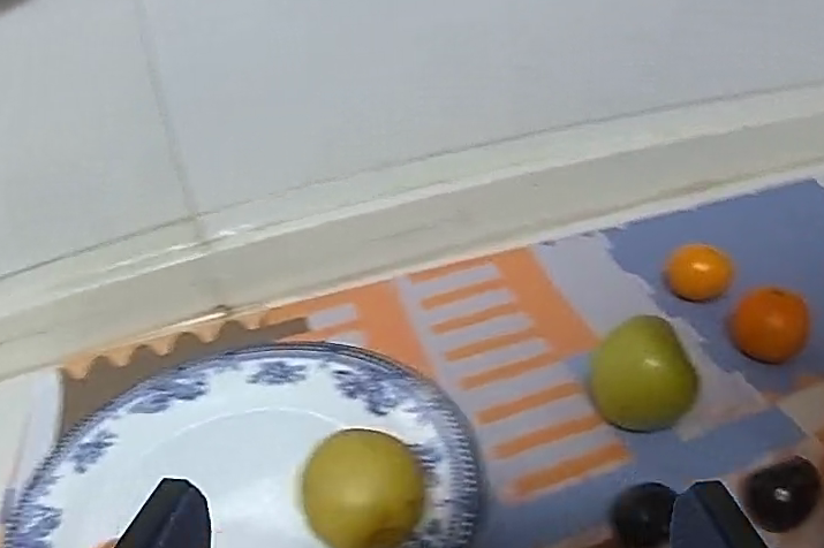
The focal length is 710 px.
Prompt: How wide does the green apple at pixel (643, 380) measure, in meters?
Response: 0.045

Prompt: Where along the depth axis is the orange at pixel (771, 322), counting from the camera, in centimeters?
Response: 31.5

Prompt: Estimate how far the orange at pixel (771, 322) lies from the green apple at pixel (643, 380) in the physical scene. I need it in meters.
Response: 0.086

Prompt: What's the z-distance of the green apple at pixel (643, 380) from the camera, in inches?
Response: 11.1

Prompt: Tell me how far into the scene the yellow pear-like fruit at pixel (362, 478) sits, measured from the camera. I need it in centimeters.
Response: 24.6

